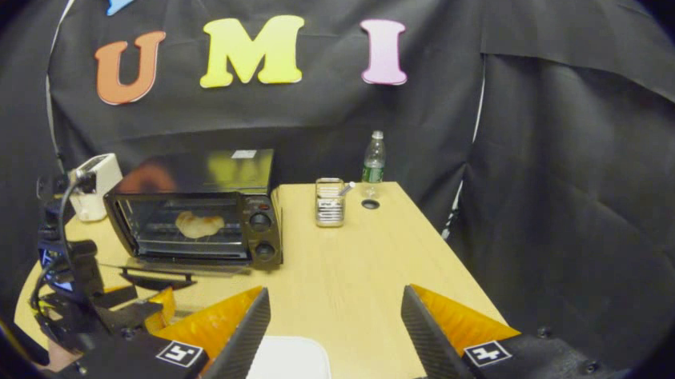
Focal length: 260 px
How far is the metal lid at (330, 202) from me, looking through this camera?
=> 60.8 centimetres
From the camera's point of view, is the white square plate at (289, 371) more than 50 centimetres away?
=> No
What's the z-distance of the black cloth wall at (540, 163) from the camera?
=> 66.6 centimetres
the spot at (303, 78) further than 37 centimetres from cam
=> Yes
